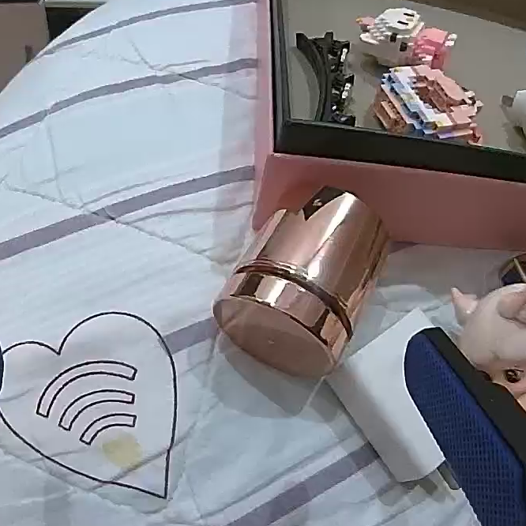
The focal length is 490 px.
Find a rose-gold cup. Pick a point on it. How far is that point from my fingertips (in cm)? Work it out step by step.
Where the fingertips would meet: at (198, 319), depth ≈ 13.1 cm
Rose-gold cup: at (291, 301), depth ≈ 13.9 cm
Ahead = object depth - fingertip depth = 13.9 - 13.1 = 0.8 cm
Right of the fingertips ≈ 2.7 cm
Down from the fingertips ≈ -0.3 cm
Distance = √(ahead² + right² + down²) = √(0.8² + 2.7² + (-0.3)²) = 2.8 cm
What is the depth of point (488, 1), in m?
0.322
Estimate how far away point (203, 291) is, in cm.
18.0
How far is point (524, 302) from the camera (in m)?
0.136
